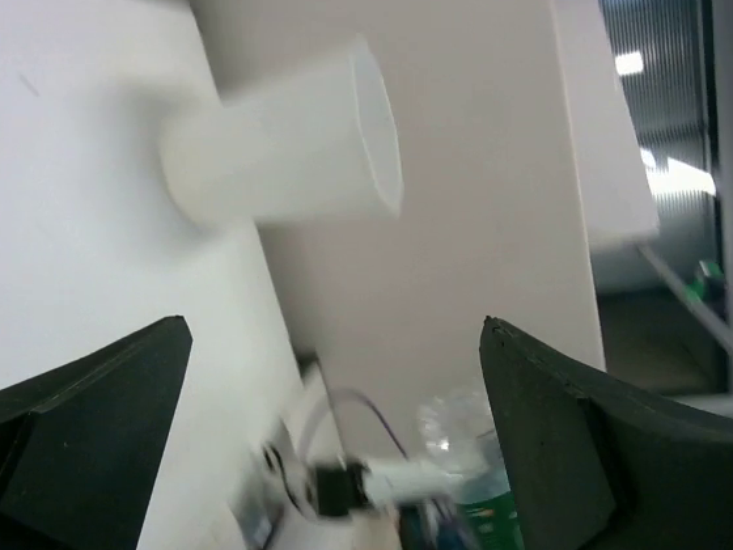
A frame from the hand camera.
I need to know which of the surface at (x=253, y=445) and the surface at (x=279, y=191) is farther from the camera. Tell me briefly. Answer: Looks like the surface at (x=253, y=445).
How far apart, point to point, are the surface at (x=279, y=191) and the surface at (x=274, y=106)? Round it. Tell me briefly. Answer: Estimated: 11 cm.
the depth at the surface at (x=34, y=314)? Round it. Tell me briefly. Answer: The camera is 46 cm from the surface at (x=34, y=314).
